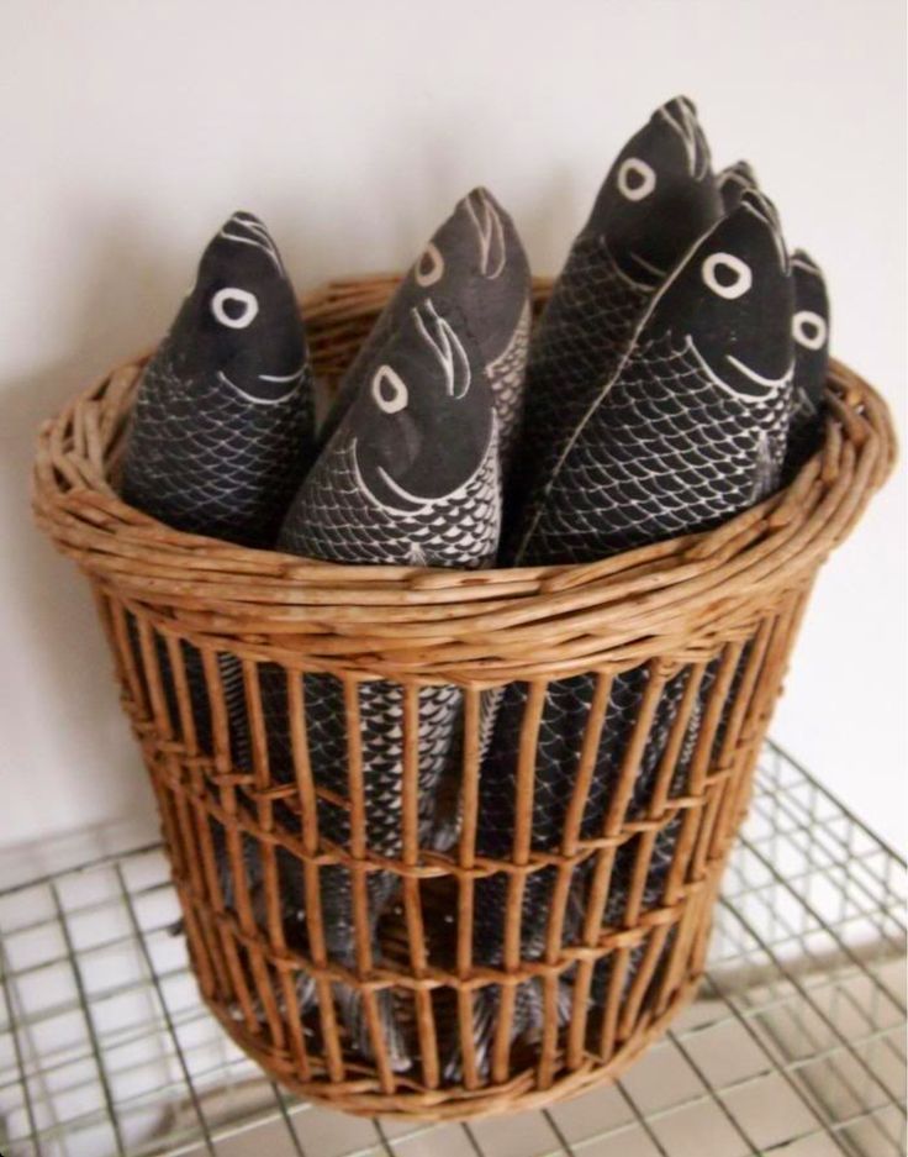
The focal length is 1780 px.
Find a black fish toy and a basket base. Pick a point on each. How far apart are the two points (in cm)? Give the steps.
Black fish toy: at (640, 495), depth ≈ 64.1 cm
Basket base: at (454, 1098), depth ≈ 73.0 cm
Offset in the image plane ≈ 25.2 cm
Depth offset = 73.0 - 64.1 = 8.9 cm
Total distance = √(offset in the image plane² + depth offset²) = √(25.2² + 8.9²) = 26.7 cm
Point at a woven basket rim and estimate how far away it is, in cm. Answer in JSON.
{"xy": [452, 597], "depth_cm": 58.3}
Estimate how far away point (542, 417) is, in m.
0.746
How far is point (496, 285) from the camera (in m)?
0.704
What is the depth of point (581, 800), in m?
0.648
